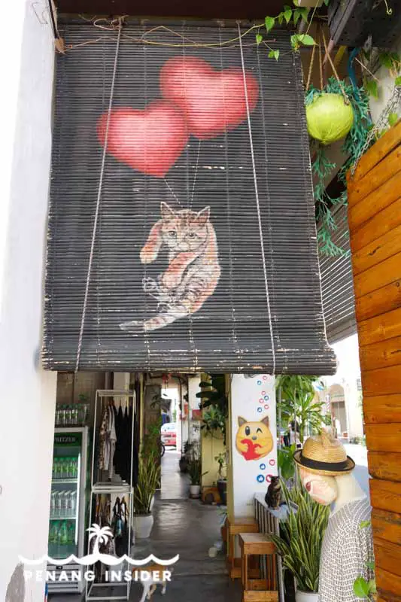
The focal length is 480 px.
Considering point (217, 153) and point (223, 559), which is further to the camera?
point (223, 559)

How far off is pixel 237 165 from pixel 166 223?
0.46 meters

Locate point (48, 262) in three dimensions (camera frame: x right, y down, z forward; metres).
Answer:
(-0.70, -0.18, 2.18)

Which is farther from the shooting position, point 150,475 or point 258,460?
point 150,475

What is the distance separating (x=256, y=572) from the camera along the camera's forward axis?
469cm

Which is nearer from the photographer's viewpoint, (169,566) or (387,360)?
(387,360)

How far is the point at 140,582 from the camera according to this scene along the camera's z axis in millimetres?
4645

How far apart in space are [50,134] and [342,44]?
4.64ft

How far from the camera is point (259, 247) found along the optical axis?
222 cm

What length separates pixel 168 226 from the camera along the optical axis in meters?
2.24

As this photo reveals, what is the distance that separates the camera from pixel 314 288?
2166 mm

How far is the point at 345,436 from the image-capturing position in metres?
27.4

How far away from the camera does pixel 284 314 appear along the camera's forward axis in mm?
2119

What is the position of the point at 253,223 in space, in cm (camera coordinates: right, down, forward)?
(25, -37, 225)

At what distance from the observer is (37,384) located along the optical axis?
6.68ft

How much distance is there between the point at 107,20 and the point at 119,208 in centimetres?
105

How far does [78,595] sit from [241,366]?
393 centimetres

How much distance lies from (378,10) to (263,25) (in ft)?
2.35

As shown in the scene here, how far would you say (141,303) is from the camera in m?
2.13

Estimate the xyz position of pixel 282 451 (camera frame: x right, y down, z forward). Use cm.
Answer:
(107, 196, 621)

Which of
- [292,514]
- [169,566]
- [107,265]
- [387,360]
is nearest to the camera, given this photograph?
[387,360]

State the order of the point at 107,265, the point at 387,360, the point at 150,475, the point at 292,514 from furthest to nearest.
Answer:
the point at 150,475 → the point at 292,514 → the point at 107,265 → the point at 387,360

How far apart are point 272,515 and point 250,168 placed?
3.49 metres
